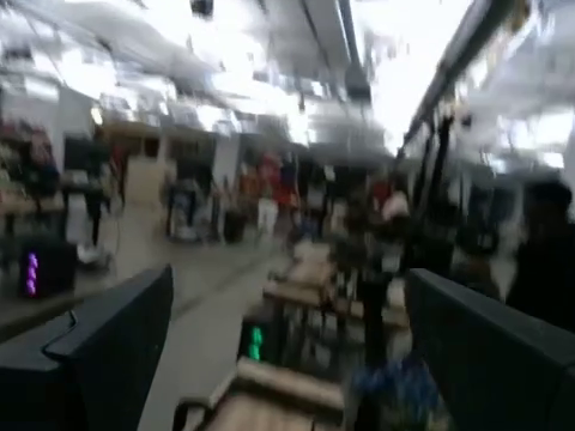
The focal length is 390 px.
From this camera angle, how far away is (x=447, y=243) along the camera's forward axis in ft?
2.456

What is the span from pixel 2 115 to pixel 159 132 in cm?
181.5

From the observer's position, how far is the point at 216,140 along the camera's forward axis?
536.0 cm

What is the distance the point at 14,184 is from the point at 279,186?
318.5 cm

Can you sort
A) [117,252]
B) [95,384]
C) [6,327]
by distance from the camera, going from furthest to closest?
[117,252] → [6,327] → [95,384]

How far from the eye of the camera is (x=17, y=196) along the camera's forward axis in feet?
10.669

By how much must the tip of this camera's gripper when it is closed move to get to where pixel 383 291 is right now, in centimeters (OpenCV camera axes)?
(26.0, 18.9, 97.3)

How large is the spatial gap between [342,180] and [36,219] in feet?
11.844

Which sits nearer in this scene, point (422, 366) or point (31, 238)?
point (422, 366)

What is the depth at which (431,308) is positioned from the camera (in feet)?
0.313

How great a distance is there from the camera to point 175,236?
5.579m

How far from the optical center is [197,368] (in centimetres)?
278.9

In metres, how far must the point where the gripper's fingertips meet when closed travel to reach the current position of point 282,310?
2.192

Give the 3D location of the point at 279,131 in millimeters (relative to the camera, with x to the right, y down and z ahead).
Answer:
(-117, -1159, 5346)

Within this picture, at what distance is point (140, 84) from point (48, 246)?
2.562 m

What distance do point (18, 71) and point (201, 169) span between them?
242.9 cm

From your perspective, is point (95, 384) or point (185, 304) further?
point (185, 304)

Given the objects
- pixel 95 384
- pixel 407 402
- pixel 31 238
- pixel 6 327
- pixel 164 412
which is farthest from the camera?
pixel 31 238

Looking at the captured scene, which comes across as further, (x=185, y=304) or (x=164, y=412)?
(x=185, y=304)

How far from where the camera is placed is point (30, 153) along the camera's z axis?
367.6 centimetres

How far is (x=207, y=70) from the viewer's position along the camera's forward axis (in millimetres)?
5065

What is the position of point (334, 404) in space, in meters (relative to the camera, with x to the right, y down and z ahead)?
(0.132, 0.533, 1.099)

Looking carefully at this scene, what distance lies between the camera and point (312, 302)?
6.965ft

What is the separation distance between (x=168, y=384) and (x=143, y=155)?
11.613 feet

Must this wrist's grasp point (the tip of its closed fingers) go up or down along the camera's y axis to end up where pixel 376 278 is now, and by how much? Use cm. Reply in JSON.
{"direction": "down", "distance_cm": 15.0}

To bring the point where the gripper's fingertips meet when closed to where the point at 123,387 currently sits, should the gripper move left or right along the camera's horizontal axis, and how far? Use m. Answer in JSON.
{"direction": "left", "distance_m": 0.035}

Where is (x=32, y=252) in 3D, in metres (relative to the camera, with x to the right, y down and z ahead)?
(-2.255, 0.323, 3.253)
